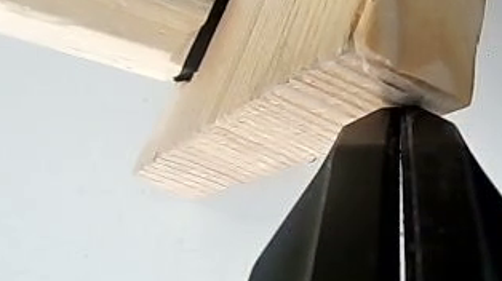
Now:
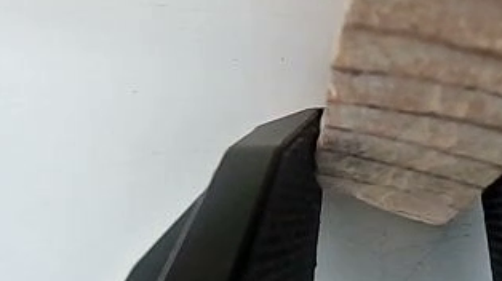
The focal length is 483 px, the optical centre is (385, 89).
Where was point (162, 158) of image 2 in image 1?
[82, 198]
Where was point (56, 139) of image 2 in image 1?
[34, 183]
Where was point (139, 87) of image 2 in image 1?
[78, 158]
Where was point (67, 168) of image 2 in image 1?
[37, 198]
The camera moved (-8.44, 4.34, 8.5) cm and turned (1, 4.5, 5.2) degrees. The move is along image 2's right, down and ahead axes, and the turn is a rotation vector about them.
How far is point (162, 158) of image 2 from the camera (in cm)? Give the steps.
Same point in image 1: (82, 198)
Lens distortion: small
Without the rotation = (82, 198) rotated by (-1, -4.5, -5.2) degrees = (37, 244)
Shift in x = 37 - 162 = -125 px
Pixels from centre = 37 - 385 = -348 px
Depth = (focal length * move right - pixels from centre * move ahead) / shift = (483 * (-8.44) - (-348) * 8.5) / (-125) = (-4076.52 - (-2958)) / (-125) = -1118.52 / (-125) = 8.9 cm
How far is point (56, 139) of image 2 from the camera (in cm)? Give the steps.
Same point in image 1: (34, 183)
Lens distortion: small
Without the rotation = (34, 183) rotated by (-1, -4.5, -5.2) degrees = (-18, 233)
Shift in y = 233 - 139 = 94 px
Pixels from centre = 233 - 89 = 144 px
Depth = (focal length * move down - pixels from centre * move ahead) / shift = (483 * 4.34 - 144 * 8.5) / 94 = (2096.22 - 1224) / 94 = 872.22 / 94 = 9.3 cm
